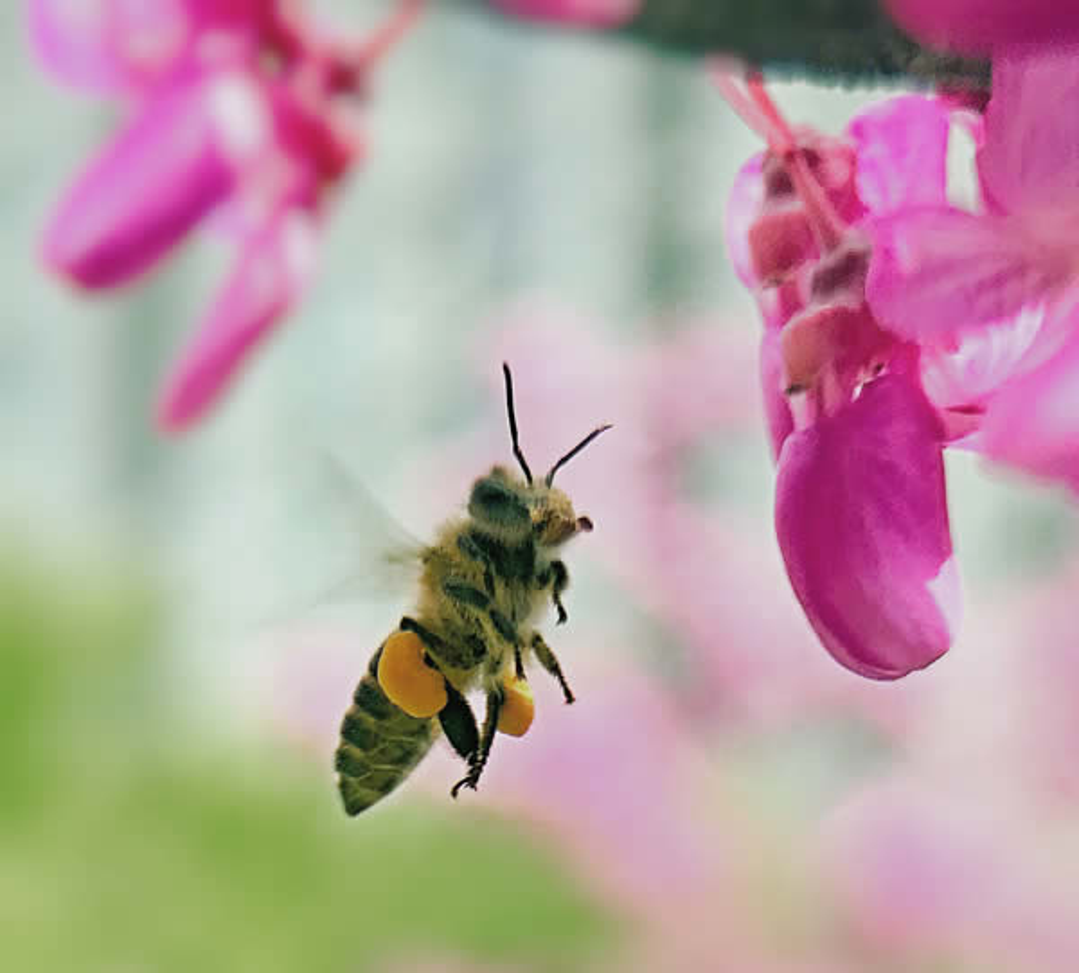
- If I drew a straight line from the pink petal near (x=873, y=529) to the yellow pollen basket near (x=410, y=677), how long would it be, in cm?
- ~2.5 centimeters
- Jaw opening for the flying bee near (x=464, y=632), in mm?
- ~6 millimeters
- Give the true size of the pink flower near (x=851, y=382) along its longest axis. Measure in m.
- ~0.017 meters
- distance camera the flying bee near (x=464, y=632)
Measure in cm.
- ~9.6 centimeters
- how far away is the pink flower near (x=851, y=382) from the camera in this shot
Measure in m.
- ~0.077 meters
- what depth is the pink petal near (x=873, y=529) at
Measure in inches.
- ~3.0 inches
